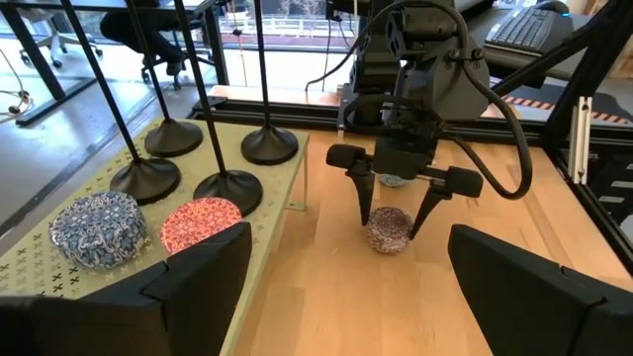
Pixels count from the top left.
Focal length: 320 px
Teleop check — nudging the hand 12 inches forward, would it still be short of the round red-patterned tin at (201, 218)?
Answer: No
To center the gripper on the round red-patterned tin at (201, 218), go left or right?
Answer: Left, judging by the image.
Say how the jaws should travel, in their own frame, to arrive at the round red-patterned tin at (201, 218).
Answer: Go 4.1 inches left, 2.3 inches down and 5.1 inches forward.
